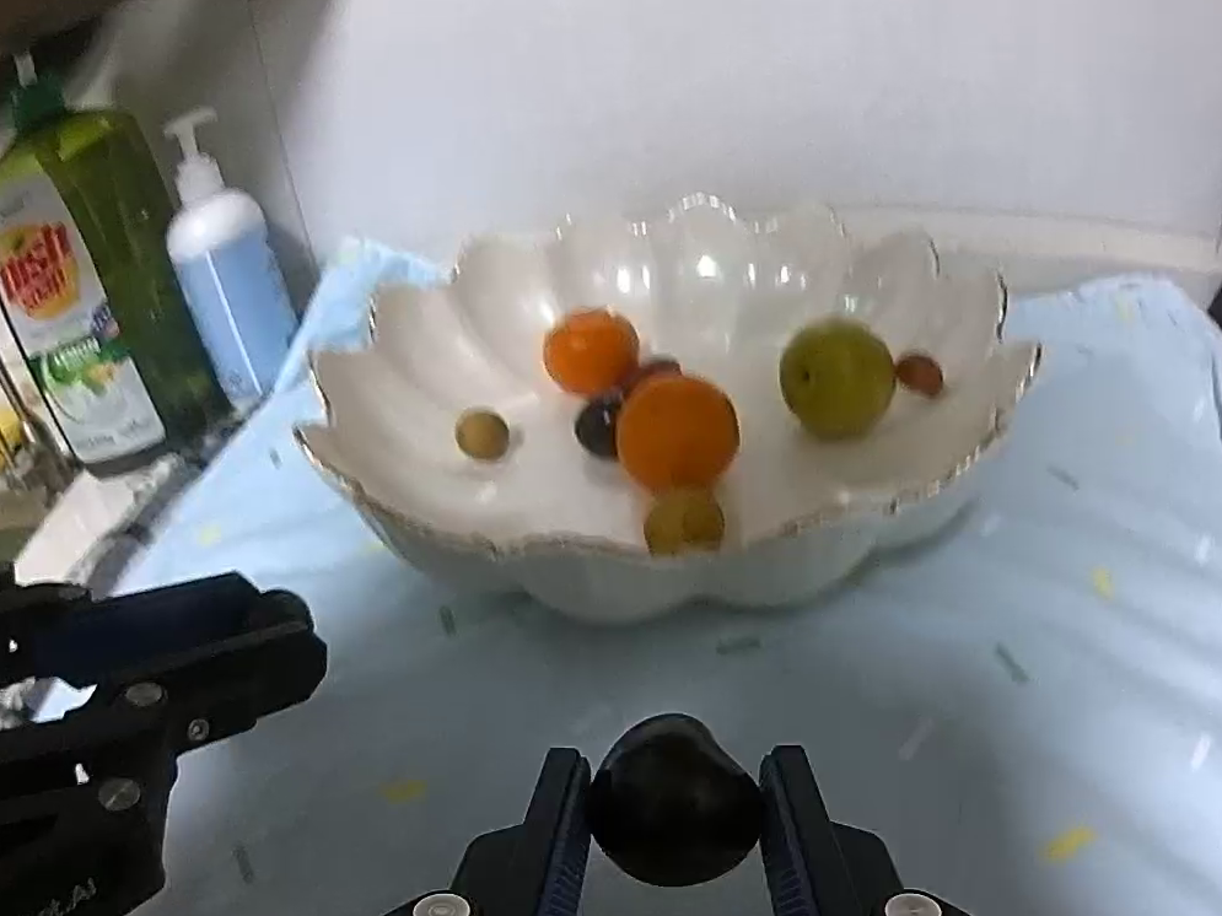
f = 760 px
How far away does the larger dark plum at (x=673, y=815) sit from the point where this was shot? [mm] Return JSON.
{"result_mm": 110}
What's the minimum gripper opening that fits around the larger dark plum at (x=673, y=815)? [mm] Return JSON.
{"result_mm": 28}
